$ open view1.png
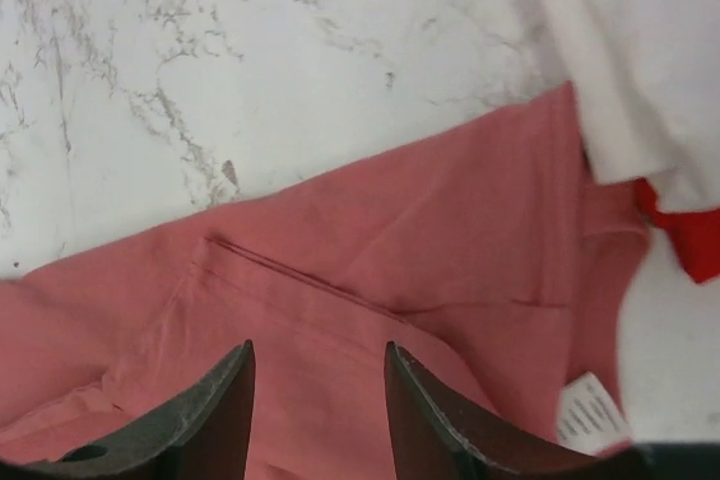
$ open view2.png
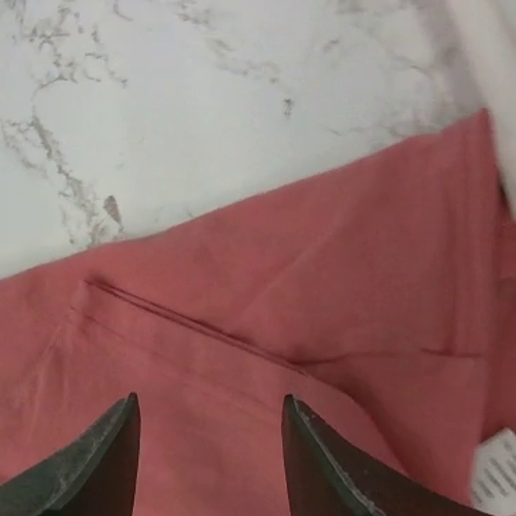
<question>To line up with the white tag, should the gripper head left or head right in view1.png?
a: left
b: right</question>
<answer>b: right</answer>
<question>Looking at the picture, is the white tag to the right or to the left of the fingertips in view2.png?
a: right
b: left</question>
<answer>a: right</answer>
